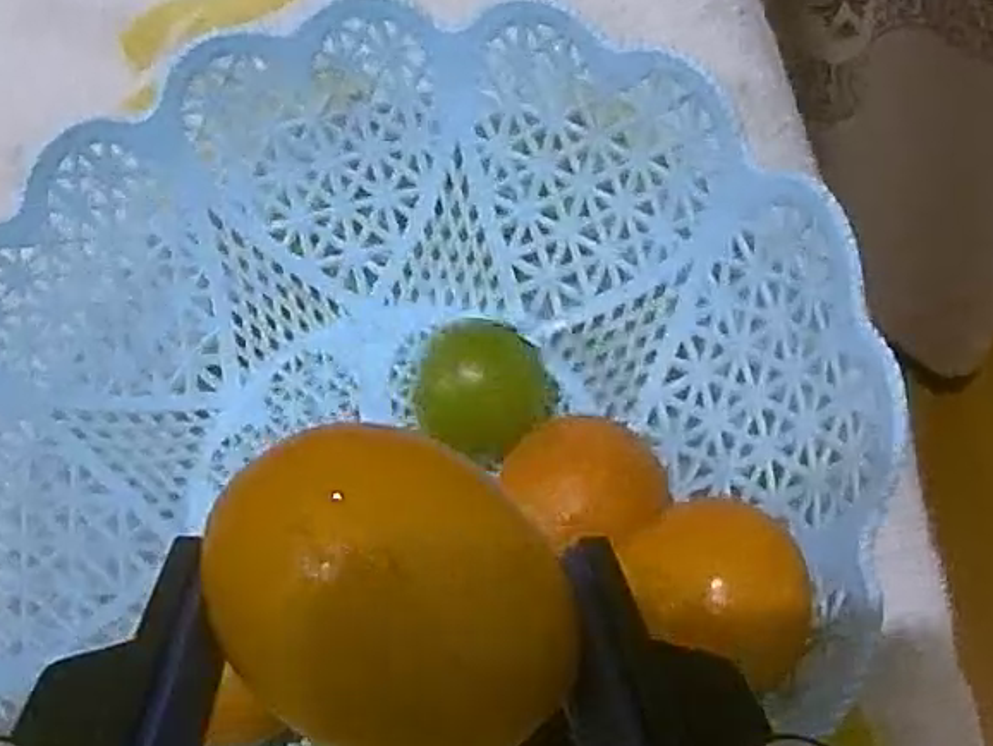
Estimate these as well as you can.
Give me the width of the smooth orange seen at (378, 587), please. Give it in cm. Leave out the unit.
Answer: 4.1
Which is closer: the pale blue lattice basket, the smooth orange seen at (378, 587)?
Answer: smooth orange
